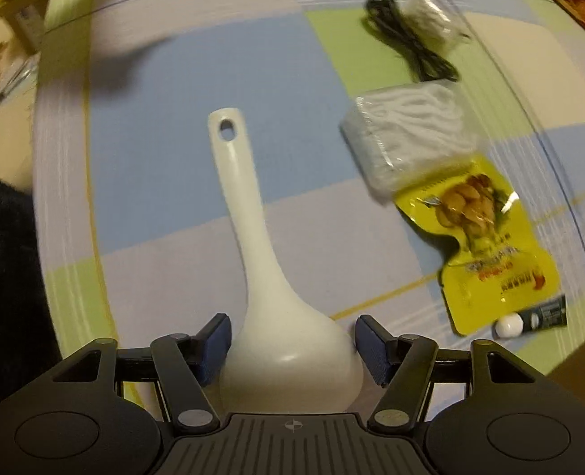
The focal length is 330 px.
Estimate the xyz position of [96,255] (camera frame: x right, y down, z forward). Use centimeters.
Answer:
(-10.1, 0.9, 15.2)

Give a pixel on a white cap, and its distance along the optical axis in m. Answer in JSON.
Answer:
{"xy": [509, 325], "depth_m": 0.160}

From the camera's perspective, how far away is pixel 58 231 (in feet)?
0.50

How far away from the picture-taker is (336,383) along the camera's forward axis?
129mm

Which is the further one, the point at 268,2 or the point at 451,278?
the point at 268,2

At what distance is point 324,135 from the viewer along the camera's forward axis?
0.18 meters

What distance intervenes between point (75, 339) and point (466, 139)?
237mm

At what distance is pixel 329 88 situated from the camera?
0.19 meters

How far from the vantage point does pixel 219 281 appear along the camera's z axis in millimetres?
157

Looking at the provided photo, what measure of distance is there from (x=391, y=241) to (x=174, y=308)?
0.12m

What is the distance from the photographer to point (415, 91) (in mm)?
168

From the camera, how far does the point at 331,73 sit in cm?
19.6

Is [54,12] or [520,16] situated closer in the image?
[54,12]

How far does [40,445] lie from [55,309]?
13.3cm

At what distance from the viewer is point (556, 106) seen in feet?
0.75

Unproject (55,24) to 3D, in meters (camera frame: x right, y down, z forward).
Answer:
(-0.198, -0.180, 0.185)

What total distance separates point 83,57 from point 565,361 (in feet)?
1.34

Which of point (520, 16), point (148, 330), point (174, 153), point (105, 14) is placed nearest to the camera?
point (148, 330)
